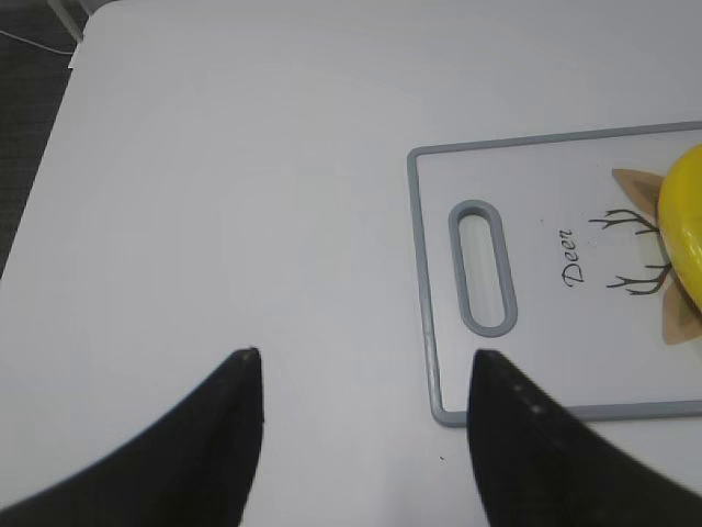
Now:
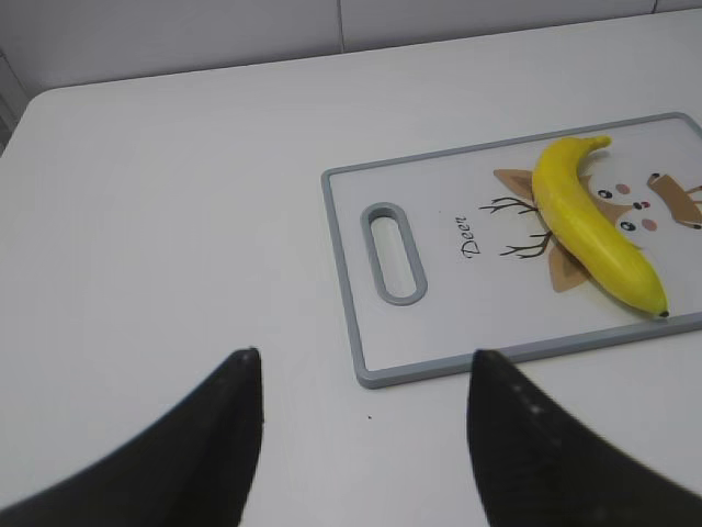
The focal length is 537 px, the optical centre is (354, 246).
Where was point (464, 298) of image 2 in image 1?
[558, 336]
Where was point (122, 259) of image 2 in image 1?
[194, 238]
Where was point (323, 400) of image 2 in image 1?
[395, 434]
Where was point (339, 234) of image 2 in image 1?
[424, 235]
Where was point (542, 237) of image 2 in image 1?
[659, 269]
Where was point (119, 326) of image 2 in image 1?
[192, 318]
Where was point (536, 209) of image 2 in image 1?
[658, 230]
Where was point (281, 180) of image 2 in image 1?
[363, 154]
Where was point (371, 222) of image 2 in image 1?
[459, 221]
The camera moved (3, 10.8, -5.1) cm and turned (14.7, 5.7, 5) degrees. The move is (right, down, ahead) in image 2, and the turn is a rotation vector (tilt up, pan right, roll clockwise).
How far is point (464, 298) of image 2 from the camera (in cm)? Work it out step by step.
In image 1: (558, 336)
Lens distortion: small
Without the rotation = (558, 336) rotated by (-14.7, -5.7, -5) degrees = (525, 464)
Shift in y = 464 − 298 = 166 px
Pixels from centre = 464 − 246 = 218 px
Depth = (focal length × move down − pixels from centre × move ahead) / shift = (537 × 10.8 − 218 × (-5.1)) / 166 = (5799.6 − (-1111.8)) / 166 = 6911.4 / 166 = 41.6 cm
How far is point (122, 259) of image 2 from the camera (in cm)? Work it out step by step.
In image 1: (194, 238)
Lens distortion: small
Without the rotation = (194, 238) rotated by (-14.7, -5.7, -5) degrees = (133, 398)
Shift in y = 398 − 259 = 139 px
Pixels from centre = 398 − 246 = 152 px
Depth = (focal length × move down − pixels from centre × move ahead) / shift = (537 × 10.8 − 152 × (-5.1)) / 139 = (5799.6 − (-775.2)) / 139 = 6574.8 / 139 = 47.3 cm
